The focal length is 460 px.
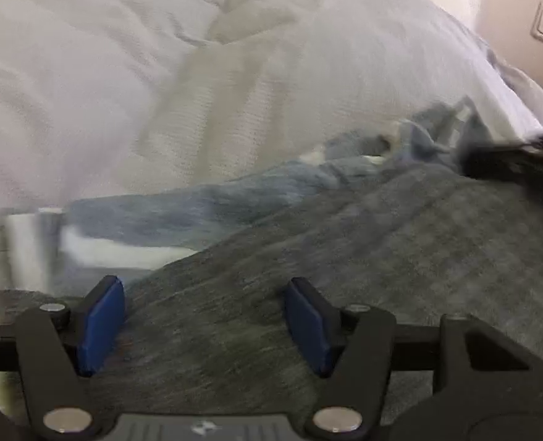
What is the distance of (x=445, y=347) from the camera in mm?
86

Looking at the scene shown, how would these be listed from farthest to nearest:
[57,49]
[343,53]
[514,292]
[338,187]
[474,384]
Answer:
[343,53] → [57,49] → [338,187] → [514,292] → [474,384]

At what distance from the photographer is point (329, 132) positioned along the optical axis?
27.6 cm

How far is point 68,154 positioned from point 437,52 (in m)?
0.294

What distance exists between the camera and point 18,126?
0.699 ft

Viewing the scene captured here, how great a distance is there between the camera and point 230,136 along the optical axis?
280 millimetres

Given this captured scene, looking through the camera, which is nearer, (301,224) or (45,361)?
(45,361)

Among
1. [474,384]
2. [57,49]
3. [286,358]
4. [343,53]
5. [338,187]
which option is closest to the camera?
[474,384]

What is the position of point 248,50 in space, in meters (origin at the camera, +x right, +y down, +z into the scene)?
(-0.016, -0.132, 0.346)

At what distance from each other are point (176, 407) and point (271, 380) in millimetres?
26

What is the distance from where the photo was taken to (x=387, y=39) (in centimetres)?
35.1

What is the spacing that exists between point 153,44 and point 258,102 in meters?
0.118

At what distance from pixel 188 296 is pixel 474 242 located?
11.5 cm

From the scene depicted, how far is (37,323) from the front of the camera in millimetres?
88

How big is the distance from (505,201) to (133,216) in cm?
17.0

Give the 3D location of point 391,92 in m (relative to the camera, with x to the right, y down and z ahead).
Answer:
(0.084, -0.086, 0.303)

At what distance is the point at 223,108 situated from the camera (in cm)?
30.1

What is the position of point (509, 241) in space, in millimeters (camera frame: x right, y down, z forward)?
(104, 11, 184)

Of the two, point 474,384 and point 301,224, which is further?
point 301,224

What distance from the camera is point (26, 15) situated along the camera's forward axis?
0.299 metres

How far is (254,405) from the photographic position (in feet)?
0.369

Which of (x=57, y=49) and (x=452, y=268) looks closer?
(x=452, y=268)

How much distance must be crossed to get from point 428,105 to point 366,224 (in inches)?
6.30
